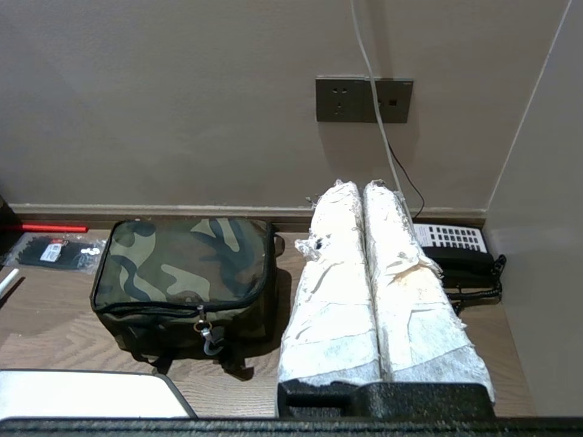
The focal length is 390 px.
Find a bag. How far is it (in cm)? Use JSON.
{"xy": [183, 296], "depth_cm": 68.2}
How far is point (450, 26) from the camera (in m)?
0.648
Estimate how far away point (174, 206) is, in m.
0.973
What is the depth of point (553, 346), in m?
0.659
